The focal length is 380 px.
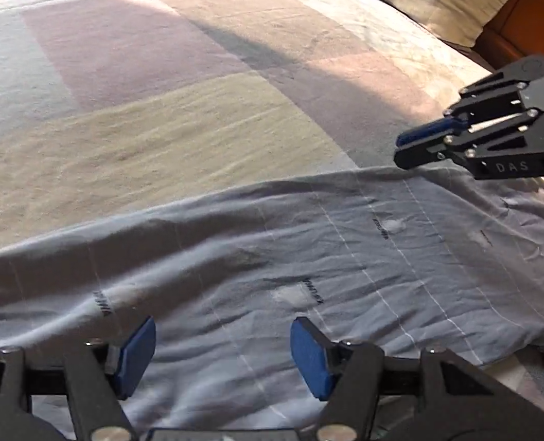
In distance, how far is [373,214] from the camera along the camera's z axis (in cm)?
28.5

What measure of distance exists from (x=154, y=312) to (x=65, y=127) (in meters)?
0.154

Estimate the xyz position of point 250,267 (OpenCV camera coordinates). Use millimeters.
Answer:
(-12, 27, 222)

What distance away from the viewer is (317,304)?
22.2cm

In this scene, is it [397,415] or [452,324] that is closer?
[397,415]

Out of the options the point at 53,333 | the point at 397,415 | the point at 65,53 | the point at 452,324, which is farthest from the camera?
the point at 65,53

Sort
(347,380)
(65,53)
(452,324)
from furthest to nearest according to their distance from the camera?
(65,53) > (452,324) > (347,380)

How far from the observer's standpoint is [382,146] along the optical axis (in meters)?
0.341

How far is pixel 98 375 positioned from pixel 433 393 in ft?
0.256

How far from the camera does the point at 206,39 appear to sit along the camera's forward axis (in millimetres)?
374

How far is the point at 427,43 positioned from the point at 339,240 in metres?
0.577

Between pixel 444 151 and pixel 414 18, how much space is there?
2.102 feet

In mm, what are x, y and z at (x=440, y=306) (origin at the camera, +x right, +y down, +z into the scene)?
(121, 59, 251)

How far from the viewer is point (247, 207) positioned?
0.248 meters

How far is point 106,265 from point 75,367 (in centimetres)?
11.6

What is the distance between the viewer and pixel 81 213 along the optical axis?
20.5 cm

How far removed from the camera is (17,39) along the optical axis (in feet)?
0.957

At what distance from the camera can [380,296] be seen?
0.785ft

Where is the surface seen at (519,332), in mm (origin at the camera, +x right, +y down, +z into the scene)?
(195, 83, 245)

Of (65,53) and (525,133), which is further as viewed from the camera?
(65,53)

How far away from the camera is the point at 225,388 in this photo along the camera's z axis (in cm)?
17.3

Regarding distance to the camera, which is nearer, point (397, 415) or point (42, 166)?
point (397, 415)

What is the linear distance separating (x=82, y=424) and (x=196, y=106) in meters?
0.272
